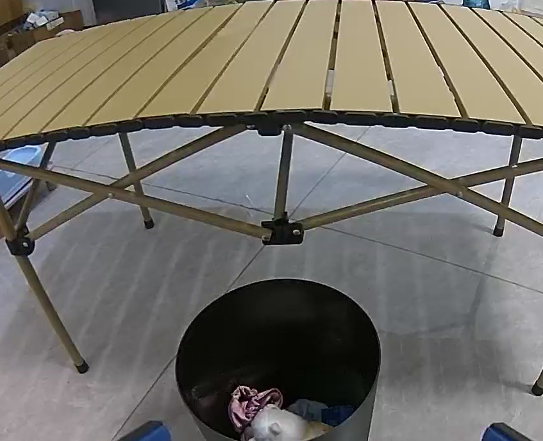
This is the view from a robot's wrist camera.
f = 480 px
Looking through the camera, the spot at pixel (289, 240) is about 57.8 cm away.
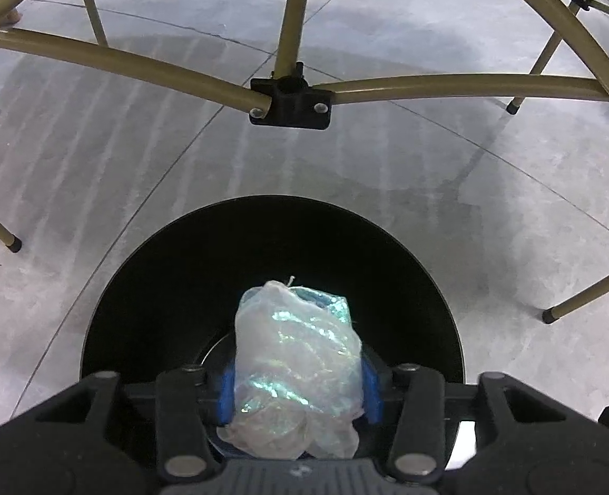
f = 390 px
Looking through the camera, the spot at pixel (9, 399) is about 40.5 cm away.
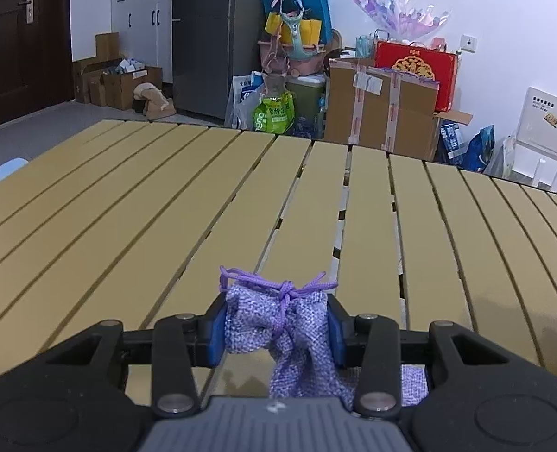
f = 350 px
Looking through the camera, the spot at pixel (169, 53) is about 243.2 cm away.
